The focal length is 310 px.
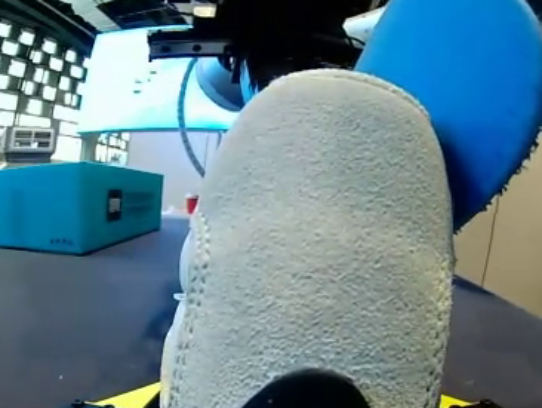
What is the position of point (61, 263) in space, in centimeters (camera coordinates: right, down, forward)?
(-28.8, 6.5, 35.5)

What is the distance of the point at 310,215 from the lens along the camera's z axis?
0.067 m

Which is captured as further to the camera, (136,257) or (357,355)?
(136,257)

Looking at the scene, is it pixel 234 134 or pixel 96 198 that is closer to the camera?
pixel 234 134

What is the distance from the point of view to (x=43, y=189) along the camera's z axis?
40.1 centimetres

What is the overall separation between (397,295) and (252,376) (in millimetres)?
35

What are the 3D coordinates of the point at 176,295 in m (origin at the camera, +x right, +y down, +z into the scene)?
(-0.090, 0.084, 0.279)

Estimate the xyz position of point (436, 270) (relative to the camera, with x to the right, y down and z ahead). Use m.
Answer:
(0.038, 0.014, 0.064)

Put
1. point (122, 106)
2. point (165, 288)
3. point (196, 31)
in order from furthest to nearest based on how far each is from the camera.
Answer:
point (122, 106) > point (165, 288) > point (196, 31)

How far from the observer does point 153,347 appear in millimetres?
179

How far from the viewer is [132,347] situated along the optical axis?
0.569 ft

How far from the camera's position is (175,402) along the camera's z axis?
0.198ft

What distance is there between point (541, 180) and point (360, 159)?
2915 millimetres

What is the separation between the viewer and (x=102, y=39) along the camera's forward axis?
148.4 cm

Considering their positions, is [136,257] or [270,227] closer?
[270,227]

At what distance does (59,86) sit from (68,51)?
2.287ft

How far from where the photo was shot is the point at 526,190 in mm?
1959

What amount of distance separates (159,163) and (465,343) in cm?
270.3

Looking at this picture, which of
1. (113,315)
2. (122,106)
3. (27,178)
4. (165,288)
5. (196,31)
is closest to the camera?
(196,31)

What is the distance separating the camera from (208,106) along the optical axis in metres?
1.569

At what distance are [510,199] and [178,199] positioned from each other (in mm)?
2769

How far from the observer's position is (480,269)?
2.067 m

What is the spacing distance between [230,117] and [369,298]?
5.291 ft
